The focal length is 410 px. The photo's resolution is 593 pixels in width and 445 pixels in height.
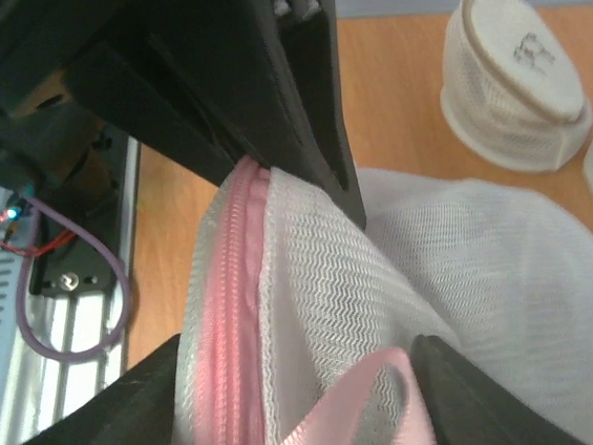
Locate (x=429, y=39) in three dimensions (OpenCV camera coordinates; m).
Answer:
(0.167, -0.229, 0.505)

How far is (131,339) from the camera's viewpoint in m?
0.348

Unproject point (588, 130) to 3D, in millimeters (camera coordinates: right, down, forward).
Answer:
(300, -94, 414)

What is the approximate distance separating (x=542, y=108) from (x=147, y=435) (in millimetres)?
401

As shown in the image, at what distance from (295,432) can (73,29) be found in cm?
8.3

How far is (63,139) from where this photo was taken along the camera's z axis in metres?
0.295

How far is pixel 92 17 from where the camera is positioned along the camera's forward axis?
0.074 m

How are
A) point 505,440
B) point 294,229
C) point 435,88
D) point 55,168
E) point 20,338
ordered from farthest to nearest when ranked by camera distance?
1. point 435,88
2. point 20,338
3. point 55,168
4. point 294,229
5. point 505,440

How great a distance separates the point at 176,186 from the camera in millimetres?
414

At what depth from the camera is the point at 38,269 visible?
1.189ft

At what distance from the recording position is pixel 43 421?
0.320 meters

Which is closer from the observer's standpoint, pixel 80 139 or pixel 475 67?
pixel 80 139

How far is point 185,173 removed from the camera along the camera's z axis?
0.420 meters

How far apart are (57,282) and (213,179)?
324 mm

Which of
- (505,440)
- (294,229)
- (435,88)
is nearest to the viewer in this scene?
(505,440)

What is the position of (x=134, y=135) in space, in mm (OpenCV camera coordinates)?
(-37, -20, 95)

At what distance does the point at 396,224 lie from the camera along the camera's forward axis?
135 millimetres

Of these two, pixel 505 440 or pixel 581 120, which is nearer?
pixel 505 440

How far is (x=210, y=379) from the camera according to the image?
0.071 m

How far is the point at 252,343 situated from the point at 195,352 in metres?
0.011

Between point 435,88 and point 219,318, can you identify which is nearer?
point 219,318

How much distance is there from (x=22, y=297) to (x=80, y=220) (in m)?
0.079

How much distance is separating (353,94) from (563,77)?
0.211m
